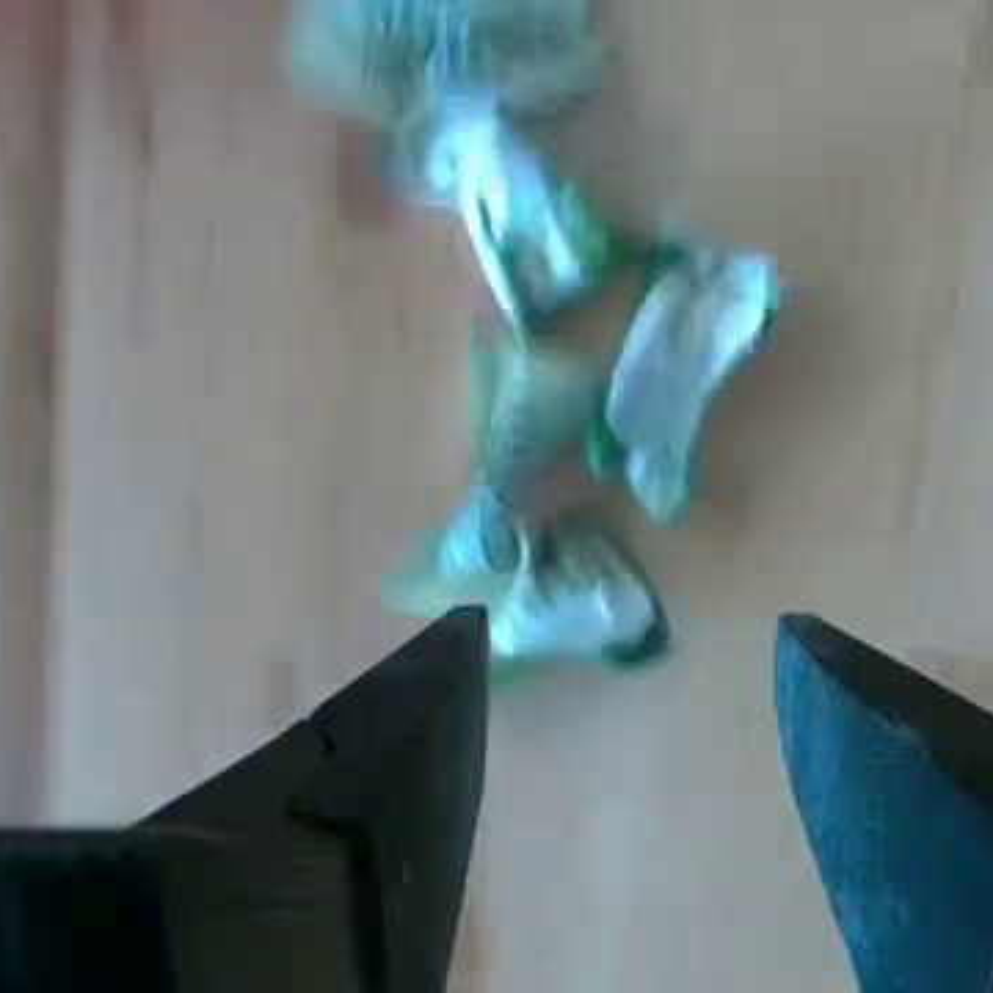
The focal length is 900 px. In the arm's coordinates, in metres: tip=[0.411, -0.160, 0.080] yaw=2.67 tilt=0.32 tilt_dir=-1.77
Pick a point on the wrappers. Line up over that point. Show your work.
Wrappers: at (572, 415)
Where the gripper would land: (647, 585)
Gap right in the image ≈ -0.014 m
Gap up in the image ≈ 0.033 m
Image right, in the arm's axes = (cos(yaw), sin(yaw)) = (cos(2.67), sin(2.67)) = (-0.891, 0.454)
Image up, in the arm's axes = (-sin(yaw), cos(yaw)) = (-0.454, -0.891)
Move = gap right · image right + gap up · image up = -0.014 · (-0.891, 0.454) + 0.033 · (-0.454, -0.891) = (-0.003, -0.036) m
Goal = tip + move = (0.411, -0.160) + (-0.003, -0.036) = (0.408, -0.196) m
Distance to move = √((-0.003)² + (-0.036)²) = 0.036 m
Lined up already (within 0.02 m)? 0.036 ≥ 0.02, so no
